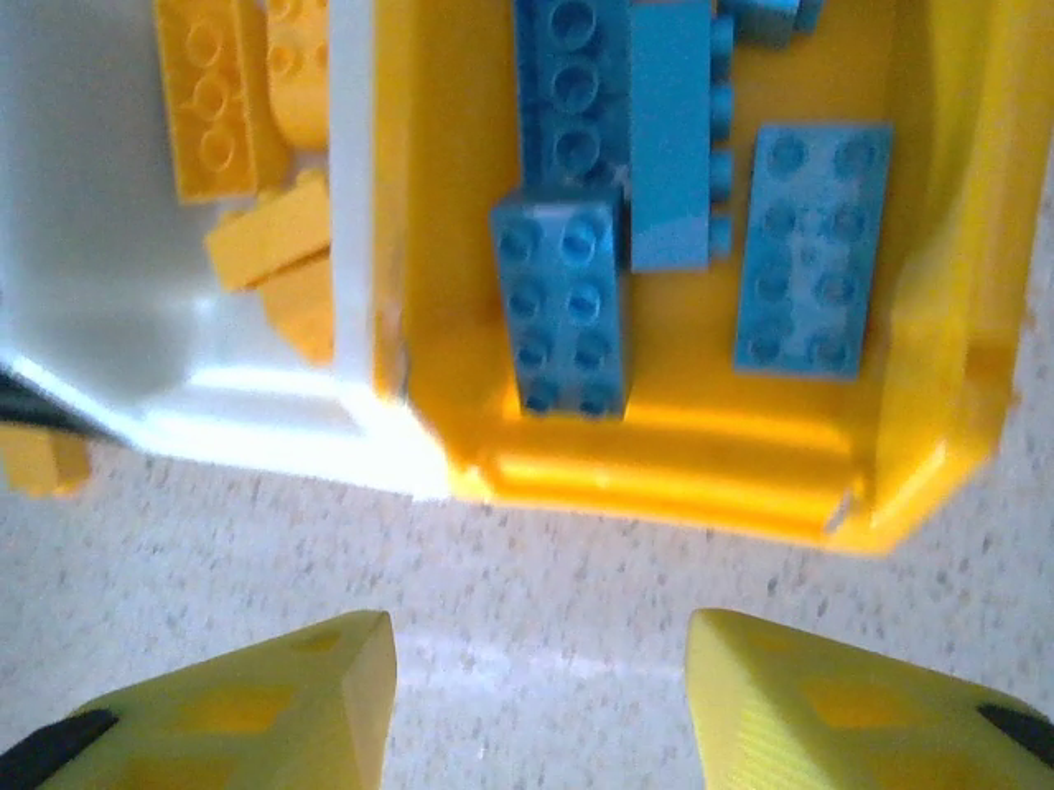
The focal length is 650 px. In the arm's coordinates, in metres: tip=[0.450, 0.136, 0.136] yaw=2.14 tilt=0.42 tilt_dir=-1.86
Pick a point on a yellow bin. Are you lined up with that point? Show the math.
Yellow bin: at (807, 461)
Spot straight below the gripper: (624, 490)
Offset right in the image ≈ 0.045 m
Offset up in the image ≈ 0.008 m
Image right, in the arm's axes = (cos(yaw), sin(yaw)) = (cos(2.14), sin(2.14)) = (-0.539, 0.842)
Image up, in the arm's axes = (-sin(yaw), cos(yaw)) = (-0.842, -0.539)
Move = offset right * image right + offset up * image up = 0.045 * (-0.539, 0.842) + 0.008 * (-0.842, -0.539) = (-0.031, 0.034) m
Target = tip + move = (0.450, 0.136) + (-0.031, 0.034) = (0.419, 0.170) m
Distance to move = sqrt((-0.031)^2 + 0.034^2) = 0.046 m
Lined up (within 0.02 m)? 0.046 >= 0.02, so no
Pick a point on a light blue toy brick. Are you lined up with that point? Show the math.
Light blue toy brick: at (817, 196)
Spot straight below the gripper: (624, 490)
Offset right in the image ≈ 0.046 m
Offset up in the image ≈ 0.074 m
Image right, in the arm's axes = (cos(yaw), sin(yaw)) = (cos(2.14), sin(2.14)) = (-0.539, 0.842)
Image up, in the arm's axes = (-sin(yaw), cos(yaw)) = (-0.842, -0.539)
Move = offset right * image right + offset up * image up = 0.046 * (-0.539, 0.842) + 0.074 * (-0.842, -0.539) = (-0.087, -0.001) m
Target = tip + move = (0.450, 0.136) + (-0.087, -0.001) = (0.363, 0.135) m
Distance to move = sqrt((-0.087)^2 + (-0.001)^2) = 0.087 m
Lined up (within 0.02 m)? 0.087 >= 0.02, so no
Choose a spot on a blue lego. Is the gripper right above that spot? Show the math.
Blue lego: at (679, 114)
Spot straight below the gripper: (624, 490)
Offset right in the image ≈ 0.013 m
Offset up in the image ≈ 0.093 m
Image right, in the arm's axes = (cos(yaw), sin(yaw)) = (cos(2.14), sin(2.14)) = (-0.539, 0.842)
Image up, in the arm's axes = (-sin(yaw), cos(yaw)) = (-0.842, -0.539)
Move = offset right * image right + offset up * image up = 0.013 * (-0.539, 0.842) + 0.093 * (-0.842, -0.539) = (-0.085, -0.039) m
Target = tip + move = (0.450, 0.136) + (-0.085, -0.039) = (0.365, 0.097) m
Distance to move = sqrt((-0.085)^2 + (-0.039)^2) = 0.094 m
Lined up (within 0.02 m)? 0.094 >= 0.02, so no
